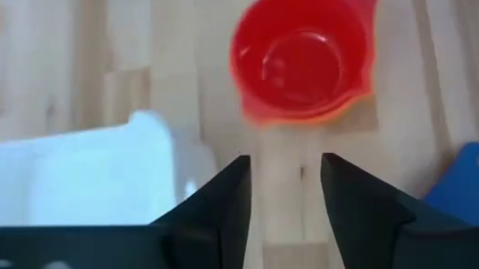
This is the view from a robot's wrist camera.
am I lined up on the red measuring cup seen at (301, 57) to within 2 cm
Nope.
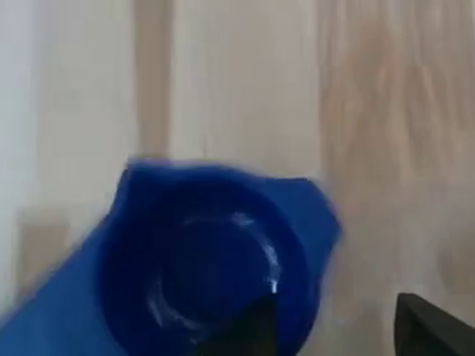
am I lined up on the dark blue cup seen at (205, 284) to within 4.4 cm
Yep.
